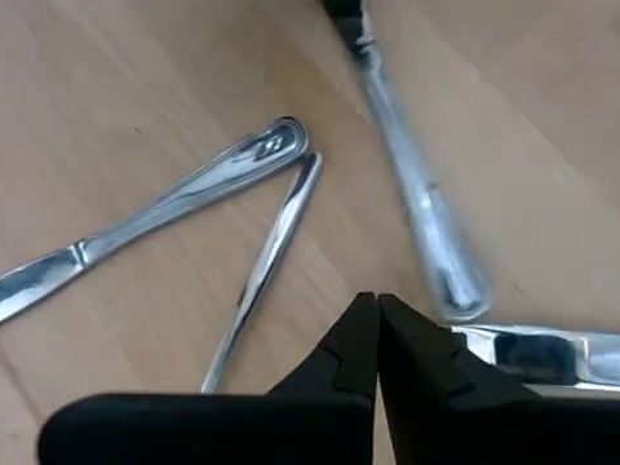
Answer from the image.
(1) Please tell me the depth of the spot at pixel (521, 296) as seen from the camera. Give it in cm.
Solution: About 14.7 centimetres
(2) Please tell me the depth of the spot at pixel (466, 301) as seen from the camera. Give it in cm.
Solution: About 15.1 centimetres
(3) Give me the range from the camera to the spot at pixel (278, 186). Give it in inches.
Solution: About 6.9 inches
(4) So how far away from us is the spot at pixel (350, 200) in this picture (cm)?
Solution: About 16.7 centimetres
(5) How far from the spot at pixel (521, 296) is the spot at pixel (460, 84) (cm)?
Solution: About 8.5 centimetres
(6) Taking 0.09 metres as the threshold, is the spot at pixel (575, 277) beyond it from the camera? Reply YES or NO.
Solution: YES
